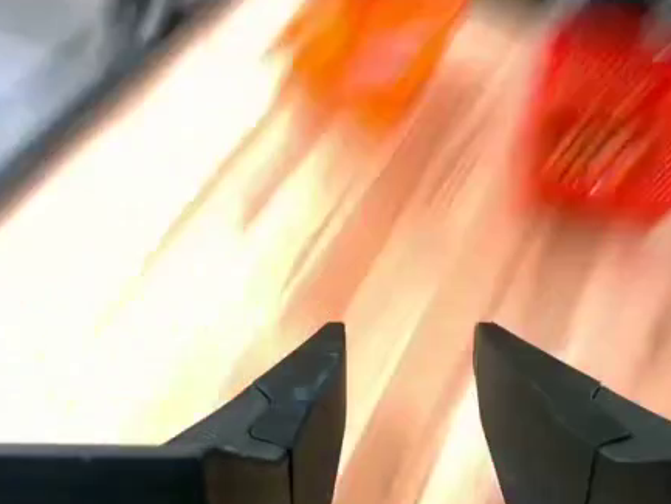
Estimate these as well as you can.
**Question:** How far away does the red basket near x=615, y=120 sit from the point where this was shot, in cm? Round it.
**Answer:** ~39 cm

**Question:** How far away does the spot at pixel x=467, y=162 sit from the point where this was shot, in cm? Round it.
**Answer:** ~39 cm

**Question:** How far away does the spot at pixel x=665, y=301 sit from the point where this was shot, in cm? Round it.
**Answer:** ~31 cm

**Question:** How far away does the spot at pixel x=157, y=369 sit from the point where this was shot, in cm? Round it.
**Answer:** ~31 cm

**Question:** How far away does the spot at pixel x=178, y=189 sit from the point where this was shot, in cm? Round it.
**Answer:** ~39 cm

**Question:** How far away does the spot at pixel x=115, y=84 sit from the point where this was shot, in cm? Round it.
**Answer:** ~45 cm

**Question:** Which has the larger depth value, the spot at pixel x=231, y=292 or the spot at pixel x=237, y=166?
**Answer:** The spot at pixel x=237, y=166

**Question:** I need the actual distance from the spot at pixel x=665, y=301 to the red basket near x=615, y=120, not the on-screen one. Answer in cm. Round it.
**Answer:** ~16 cm

